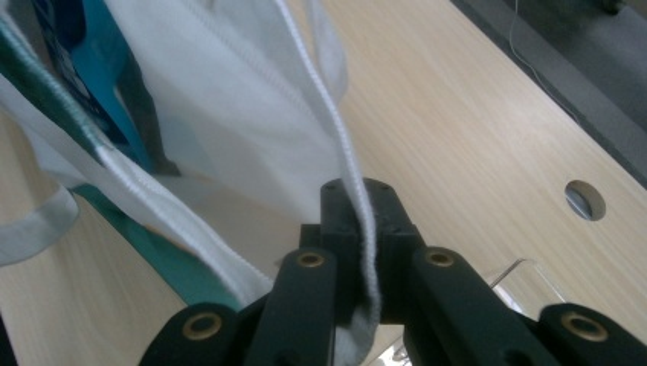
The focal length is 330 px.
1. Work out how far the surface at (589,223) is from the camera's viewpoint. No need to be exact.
36cm
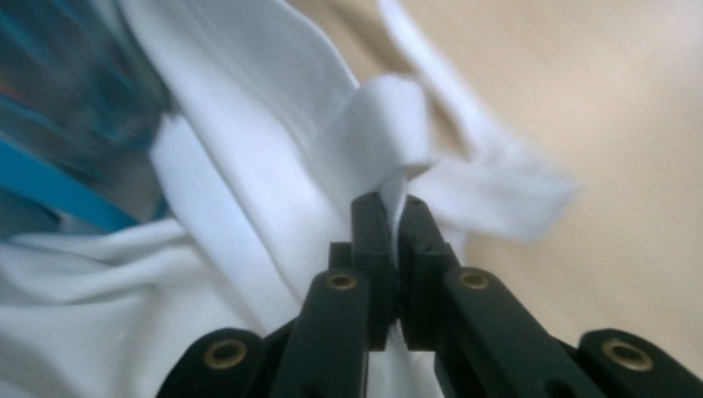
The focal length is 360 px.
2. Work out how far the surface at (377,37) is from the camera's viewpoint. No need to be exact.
22cm
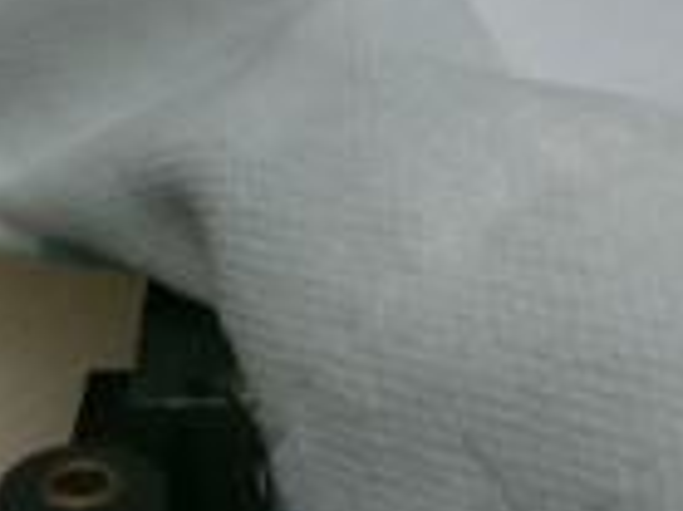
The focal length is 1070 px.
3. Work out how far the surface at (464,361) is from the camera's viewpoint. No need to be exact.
8cm
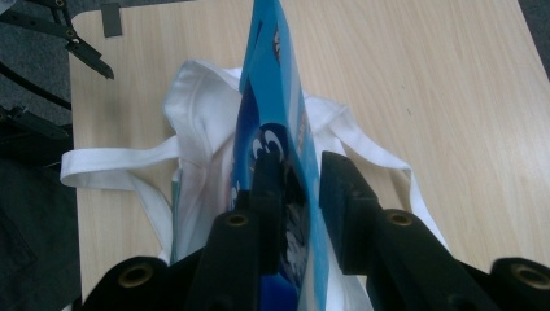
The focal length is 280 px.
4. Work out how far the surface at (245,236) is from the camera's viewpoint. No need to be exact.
6cm
